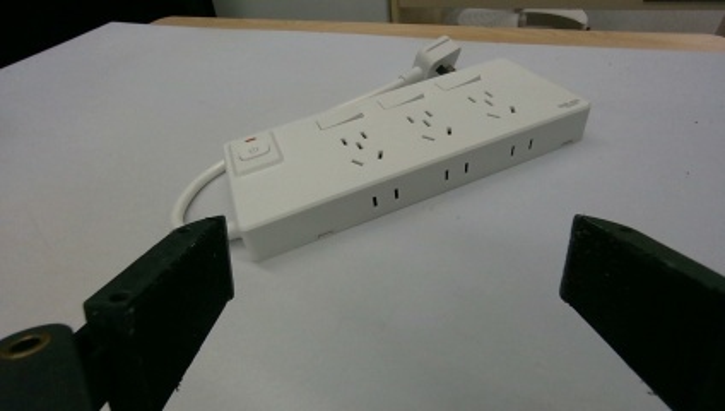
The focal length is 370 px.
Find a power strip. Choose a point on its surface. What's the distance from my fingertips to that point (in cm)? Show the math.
Where the fingertips would meet: pixel (391, 227), depth ~ 11.2 cm
Power strip: pixel (325, 172), depth ~ 20.2 cm
Ahead = object depth - fingertip depth = 20.2 - 11.2 = 9.0 cm
Right of the fingertips ~ -2.8 cm
Down from the fingertips ~ -2.4 cm
Straight-line distance = sqrt(ahead**2 + right**2 + down**2) = sqrt(9.0**2 + (-2.8)**2 + (-2.4)**2) = 9.7 cm
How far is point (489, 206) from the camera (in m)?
0.20
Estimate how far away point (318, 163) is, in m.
0.21
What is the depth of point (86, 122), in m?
0.34
